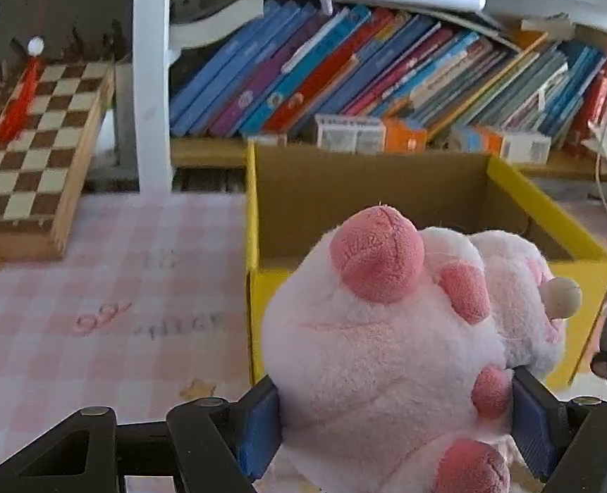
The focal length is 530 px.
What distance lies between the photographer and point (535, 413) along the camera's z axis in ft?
0.333

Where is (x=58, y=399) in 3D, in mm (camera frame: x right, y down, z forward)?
(-180, 107, 339)

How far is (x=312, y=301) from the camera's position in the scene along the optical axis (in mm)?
124

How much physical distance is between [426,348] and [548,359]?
0.046 metres

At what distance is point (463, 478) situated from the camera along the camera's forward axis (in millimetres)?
109

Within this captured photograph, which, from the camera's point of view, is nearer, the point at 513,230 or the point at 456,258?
the point at 456,258

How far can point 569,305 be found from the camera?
0.460 ft

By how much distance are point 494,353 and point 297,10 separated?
2.025 feet

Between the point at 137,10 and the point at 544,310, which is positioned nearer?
the point at 544,310

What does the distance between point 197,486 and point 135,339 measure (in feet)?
1.161

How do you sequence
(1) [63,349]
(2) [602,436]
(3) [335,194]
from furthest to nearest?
(3) [335,194]
(1) [63,349]
(2) [602,436]

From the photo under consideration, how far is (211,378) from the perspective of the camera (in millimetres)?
371

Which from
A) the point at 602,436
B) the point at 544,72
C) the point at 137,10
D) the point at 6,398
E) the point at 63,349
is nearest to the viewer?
the point at 602,436

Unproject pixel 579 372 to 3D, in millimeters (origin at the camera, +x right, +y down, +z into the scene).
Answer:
(220, 104, 375)

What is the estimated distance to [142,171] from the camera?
24.96 inches

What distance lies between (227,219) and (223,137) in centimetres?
16.5

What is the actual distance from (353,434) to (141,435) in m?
0.050

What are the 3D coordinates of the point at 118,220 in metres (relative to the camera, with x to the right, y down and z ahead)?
(-0.212, -0.030, 0.576)

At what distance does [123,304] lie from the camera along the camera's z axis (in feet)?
1.450

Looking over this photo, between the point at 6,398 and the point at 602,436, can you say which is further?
the point at 6,398

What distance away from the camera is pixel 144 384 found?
361 millimetres

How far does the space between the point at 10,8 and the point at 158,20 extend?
46.4 cm

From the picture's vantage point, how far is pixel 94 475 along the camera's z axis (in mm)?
73
